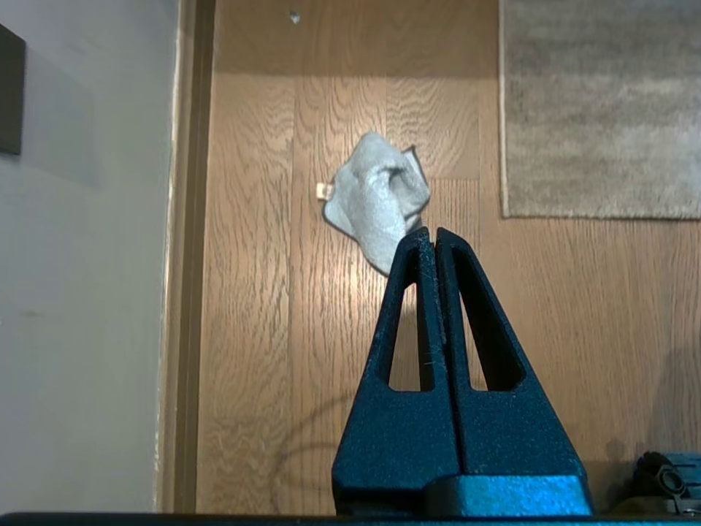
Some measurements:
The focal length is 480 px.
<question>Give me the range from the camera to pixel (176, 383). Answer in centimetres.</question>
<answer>about 58.5 centimetres</answer>
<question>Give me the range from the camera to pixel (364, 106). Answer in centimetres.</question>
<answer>about 65.7 centimetres</answer>
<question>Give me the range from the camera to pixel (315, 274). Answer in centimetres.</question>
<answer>about 64.4 centimetres</answer>
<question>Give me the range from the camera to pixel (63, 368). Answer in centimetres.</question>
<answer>about 40.8 centimetres</answer>
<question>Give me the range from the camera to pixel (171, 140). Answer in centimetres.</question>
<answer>about 59.0 centimetres</answer>
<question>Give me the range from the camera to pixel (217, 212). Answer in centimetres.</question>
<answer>about 66.0 centimetres</answer>
